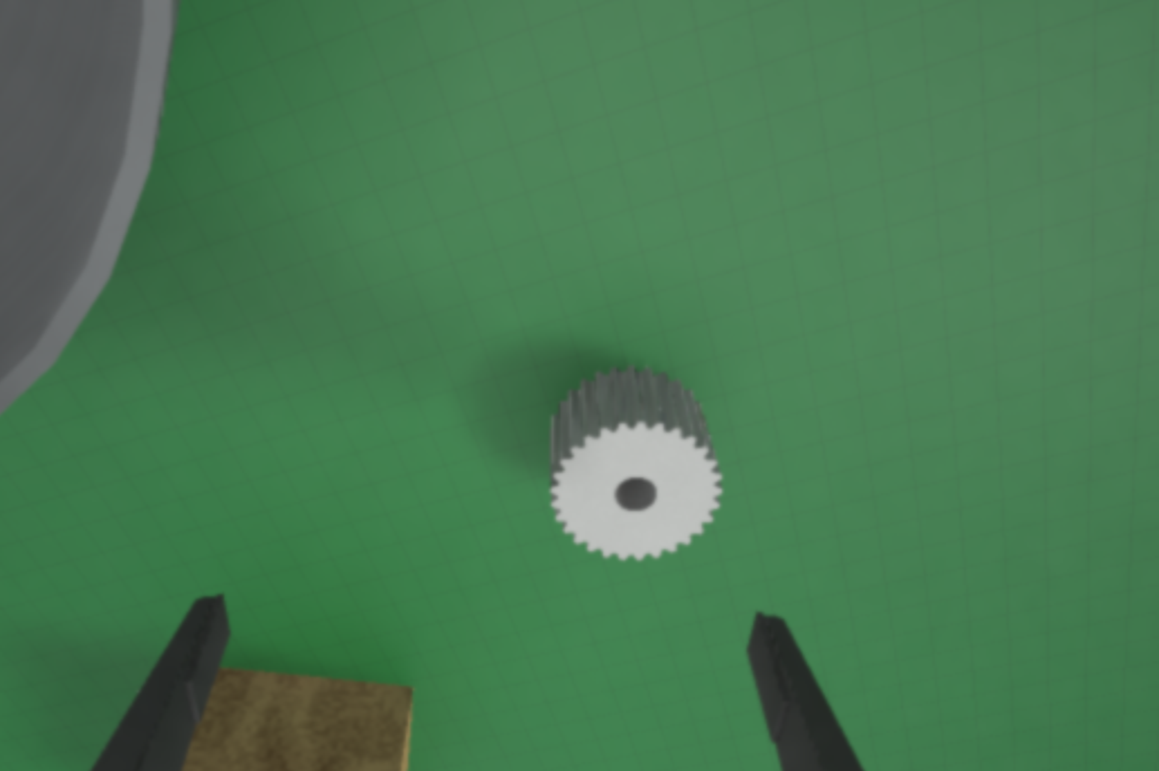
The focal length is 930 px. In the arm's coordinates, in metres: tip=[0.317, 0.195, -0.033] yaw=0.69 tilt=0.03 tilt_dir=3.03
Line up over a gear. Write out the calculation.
Gear: at (624, 444)
Where the gripper would land: (502, 420)
Error right in the image ≈ 0.023 m
Error up in the image ≈ 0.009 m (measured in the arm's xy plane; from this camera angle, the point appears below the landing spot)
Image right, in the arm's axes = (cos(yaw), sin(yaw)) = (cos(0.69), sin(0.69)) = (0.771, 0.637)
Image up, in the arm's axes = (-sin(yaw), cos(yaw)) = (-0.637, 0.771)
Move = error right × image right + error up × image up = 0.023 × (0.771, 0.637) + 0.009 × (-0.637, 0.771) = (0.012, 0.022) m
Target = tip + move = (0.317, 0.195) + (0.012, 0.022) = (0.329, 0.217) m
Distance to move = √(0.012² + 0.022²) = 0.025 m
Lined up to begin with (within 0.02 m)? 0.025 ≥ 0.02, so no
